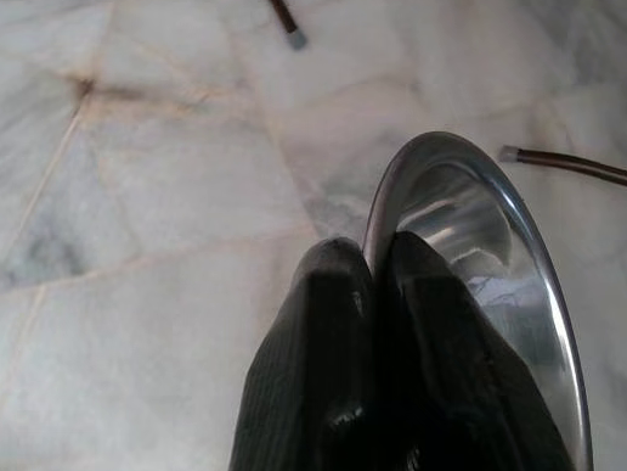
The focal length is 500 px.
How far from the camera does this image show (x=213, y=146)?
2.360 ft

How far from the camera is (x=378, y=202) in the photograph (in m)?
0.10

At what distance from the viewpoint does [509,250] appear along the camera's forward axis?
0.18 meters

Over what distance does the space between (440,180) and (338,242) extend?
0.08 m

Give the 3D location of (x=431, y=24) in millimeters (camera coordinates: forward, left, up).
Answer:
(820, -200, 354)

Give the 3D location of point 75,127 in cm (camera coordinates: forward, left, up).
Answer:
(69.9, 33.0, 15.1)

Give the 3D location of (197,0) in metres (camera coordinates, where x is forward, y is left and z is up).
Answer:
(0.779, 0.183, 0.370)

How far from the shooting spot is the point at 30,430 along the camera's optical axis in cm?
62.1

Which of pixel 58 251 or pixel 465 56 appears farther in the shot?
pixel 465 56

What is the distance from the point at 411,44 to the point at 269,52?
0.24 meters

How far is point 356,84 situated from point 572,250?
1.431 feet

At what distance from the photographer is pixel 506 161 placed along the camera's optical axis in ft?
2.59

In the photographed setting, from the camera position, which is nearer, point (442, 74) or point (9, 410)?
point (9, 410)

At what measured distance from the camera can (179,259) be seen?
68.2 cm

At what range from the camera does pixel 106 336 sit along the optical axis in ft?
2.14

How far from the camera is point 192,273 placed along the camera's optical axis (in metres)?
0.68

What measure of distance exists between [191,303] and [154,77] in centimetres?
33.6

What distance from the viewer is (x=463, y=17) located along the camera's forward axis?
2.716 feet

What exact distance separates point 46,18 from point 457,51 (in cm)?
64.6

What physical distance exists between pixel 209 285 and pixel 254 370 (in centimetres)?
63.0
